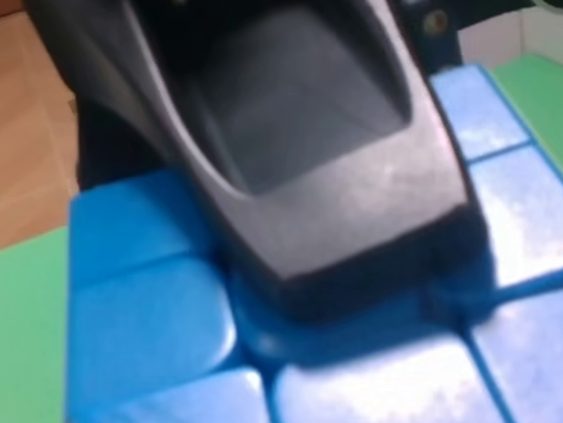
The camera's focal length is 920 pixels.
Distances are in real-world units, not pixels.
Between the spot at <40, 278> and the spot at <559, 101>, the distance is 418 mm.
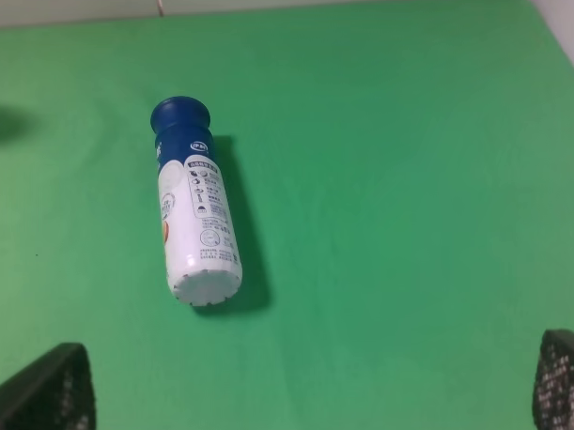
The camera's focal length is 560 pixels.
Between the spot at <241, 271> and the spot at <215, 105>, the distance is 208 mm.
